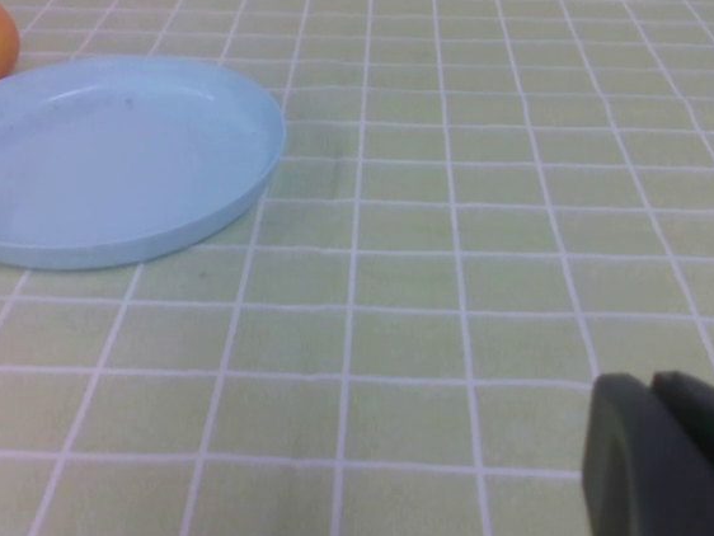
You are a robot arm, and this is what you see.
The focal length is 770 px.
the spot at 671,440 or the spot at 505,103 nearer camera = spot at 671,440
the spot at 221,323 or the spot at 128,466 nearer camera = spot at 128,466
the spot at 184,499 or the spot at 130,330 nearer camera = spot at 184,499
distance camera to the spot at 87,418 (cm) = 29.4
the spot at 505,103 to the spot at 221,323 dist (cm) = 25.6
